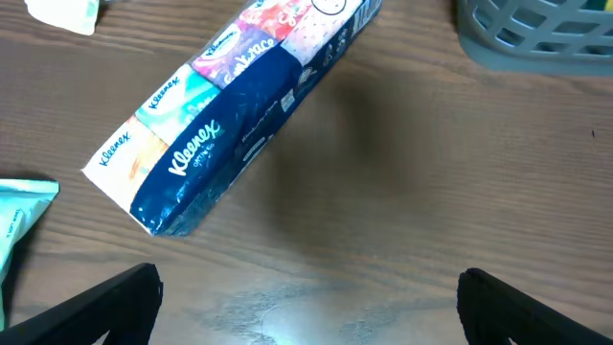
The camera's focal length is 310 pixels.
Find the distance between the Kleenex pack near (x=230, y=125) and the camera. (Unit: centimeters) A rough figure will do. ~22 centimeters
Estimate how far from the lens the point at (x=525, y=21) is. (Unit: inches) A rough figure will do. ~8 inches
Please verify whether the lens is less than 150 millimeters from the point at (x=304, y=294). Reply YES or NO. NO
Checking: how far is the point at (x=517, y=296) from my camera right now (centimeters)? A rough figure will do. ~7 centimeters
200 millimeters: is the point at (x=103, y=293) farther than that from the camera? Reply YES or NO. NO
